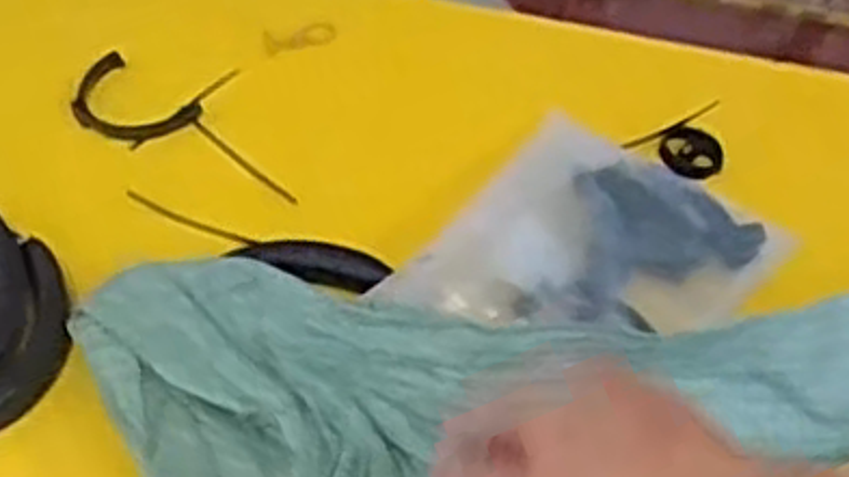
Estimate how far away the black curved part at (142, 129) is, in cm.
68.5
